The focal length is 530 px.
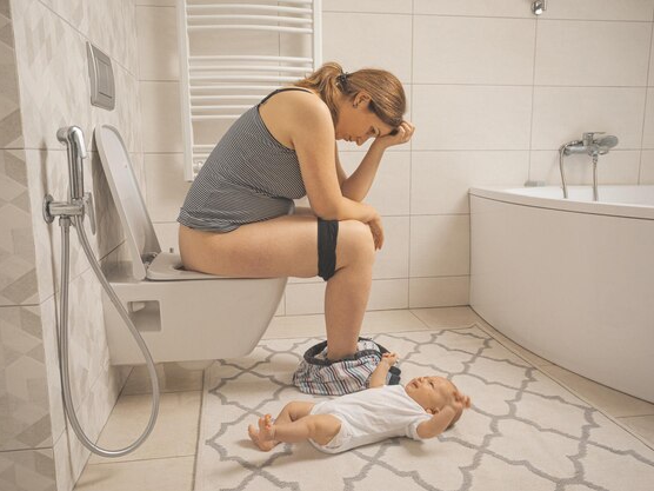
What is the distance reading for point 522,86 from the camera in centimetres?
223

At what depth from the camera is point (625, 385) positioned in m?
1.48

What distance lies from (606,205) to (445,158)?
82 centimetres

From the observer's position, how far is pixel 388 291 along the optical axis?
2.27m

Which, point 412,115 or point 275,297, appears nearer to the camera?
point 275,297

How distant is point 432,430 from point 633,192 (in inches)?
67.5

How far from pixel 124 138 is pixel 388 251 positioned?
44.6 inches

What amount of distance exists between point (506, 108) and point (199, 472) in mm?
1853

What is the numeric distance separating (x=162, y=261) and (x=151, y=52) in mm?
916

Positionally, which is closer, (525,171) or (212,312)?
(212,312)

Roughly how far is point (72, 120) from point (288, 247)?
58 centimetres

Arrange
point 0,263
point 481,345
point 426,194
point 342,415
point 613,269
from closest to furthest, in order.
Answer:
point 0,263 → point 342,415 → point 613,269 → point 481,345 → point 426,194

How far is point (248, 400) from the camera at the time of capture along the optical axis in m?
1.45

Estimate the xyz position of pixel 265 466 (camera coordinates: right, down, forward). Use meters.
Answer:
(-0.13, 0.48, 1.14)

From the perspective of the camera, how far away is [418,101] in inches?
84.8

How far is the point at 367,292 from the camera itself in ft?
4.71

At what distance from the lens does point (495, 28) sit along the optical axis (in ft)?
7.09

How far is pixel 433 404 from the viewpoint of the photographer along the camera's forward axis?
1.26 meters

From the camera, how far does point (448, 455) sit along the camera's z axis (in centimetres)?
118

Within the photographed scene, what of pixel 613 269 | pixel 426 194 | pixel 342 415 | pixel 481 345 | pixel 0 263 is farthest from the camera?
pixel 426 194

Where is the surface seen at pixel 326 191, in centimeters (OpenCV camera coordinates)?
(0, -14, 136)

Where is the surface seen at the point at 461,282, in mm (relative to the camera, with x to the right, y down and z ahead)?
(596, 161, 2328)

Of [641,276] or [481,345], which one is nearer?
[641,276]
